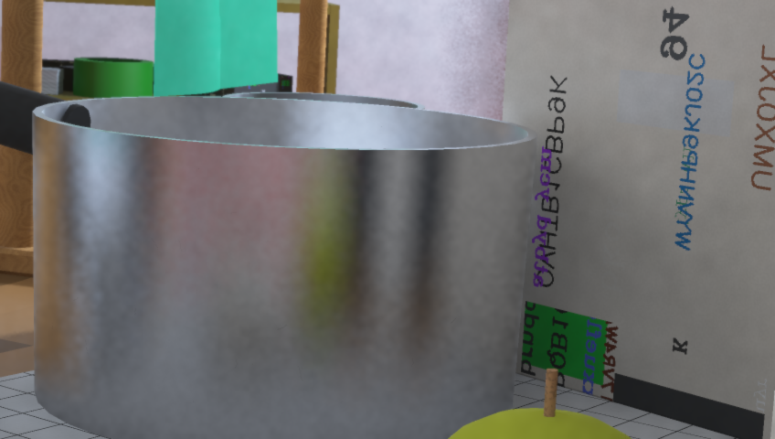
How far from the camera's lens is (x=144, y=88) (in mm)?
2289

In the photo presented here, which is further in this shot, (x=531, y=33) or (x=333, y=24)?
(x=333, y=24)

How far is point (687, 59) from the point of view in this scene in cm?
57.3

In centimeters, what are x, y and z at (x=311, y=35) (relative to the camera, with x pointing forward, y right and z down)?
(114.5, -5.1, -12.3)

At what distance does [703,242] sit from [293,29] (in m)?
2.827

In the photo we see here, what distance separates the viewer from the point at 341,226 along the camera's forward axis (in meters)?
0.507

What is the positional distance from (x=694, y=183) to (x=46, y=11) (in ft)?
9.278

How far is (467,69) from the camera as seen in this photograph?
343.2 centimetres

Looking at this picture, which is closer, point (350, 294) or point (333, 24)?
point (350, 294)

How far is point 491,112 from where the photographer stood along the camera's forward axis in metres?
3.454

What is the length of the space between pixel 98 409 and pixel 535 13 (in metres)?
0.216

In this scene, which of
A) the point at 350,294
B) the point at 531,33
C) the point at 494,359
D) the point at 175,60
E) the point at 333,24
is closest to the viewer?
the point at 350,294

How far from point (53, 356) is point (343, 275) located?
0.105 meters

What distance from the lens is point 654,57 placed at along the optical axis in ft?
1.915

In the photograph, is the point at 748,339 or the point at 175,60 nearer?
the point at 748,339

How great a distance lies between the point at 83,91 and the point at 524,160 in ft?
5.846

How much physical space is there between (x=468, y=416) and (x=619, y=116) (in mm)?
124

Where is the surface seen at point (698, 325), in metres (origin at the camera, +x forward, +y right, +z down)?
(0.577, 0.105, 0.035)

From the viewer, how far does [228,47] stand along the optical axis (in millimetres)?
977

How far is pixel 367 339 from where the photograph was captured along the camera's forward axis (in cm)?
51.6

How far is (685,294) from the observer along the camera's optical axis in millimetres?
580

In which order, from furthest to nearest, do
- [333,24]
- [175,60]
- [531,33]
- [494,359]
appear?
[333,24] > [175,60] > [531,33] > [494,359]

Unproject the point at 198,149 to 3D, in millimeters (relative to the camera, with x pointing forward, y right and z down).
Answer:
(503, -55, -20)
